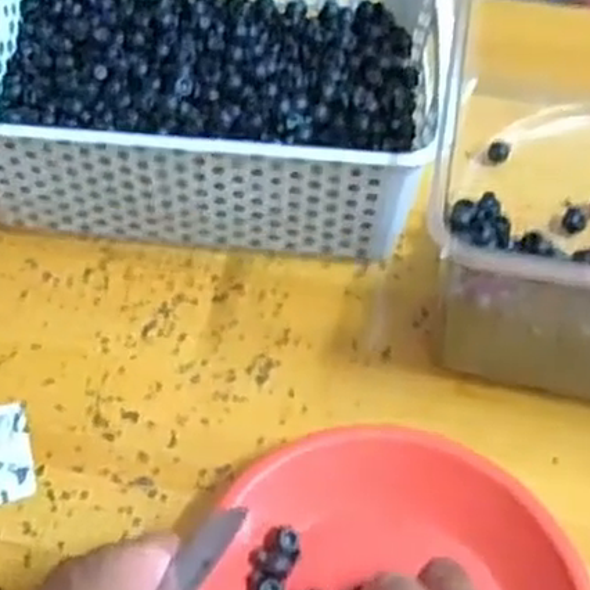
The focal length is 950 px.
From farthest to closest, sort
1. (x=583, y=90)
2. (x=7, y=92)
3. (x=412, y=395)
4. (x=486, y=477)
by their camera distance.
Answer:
1. (x=583, y=90)
2. (x=7, y=92)
3. (x=412, y=395)
4. (x=486, y=477)

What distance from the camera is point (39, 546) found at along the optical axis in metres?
0.51

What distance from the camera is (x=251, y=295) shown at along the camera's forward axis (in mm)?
606

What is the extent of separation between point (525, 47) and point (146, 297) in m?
0.33

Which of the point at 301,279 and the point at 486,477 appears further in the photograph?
the point at 301,279

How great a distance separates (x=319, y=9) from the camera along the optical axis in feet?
2.20

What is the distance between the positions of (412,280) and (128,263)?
0.601ft

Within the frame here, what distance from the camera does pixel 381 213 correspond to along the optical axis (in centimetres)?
56.7

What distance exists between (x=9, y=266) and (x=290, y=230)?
0.19 m

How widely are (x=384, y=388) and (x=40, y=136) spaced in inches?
9.84

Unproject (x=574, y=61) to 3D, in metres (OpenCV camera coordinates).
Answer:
(0.203, -0.171, 0.707)

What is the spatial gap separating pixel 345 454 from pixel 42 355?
0.640 ft

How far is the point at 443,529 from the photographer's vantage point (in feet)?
1.66

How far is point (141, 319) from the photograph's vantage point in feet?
1.94

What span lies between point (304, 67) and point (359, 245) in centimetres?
12.3

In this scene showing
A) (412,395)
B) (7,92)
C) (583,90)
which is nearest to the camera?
(412,395)

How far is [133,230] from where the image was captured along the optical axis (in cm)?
60.9

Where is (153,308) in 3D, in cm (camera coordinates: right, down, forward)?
(-9.0, 0.8, 59.6)

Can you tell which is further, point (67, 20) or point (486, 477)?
point (67, 20)

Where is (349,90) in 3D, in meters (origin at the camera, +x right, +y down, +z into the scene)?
(0.035, -0.131, 0.609)

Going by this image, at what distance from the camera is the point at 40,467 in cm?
53.2

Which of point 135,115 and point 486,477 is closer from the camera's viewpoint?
point 486,477

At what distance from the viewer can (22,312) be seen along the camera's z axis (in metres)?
0.59
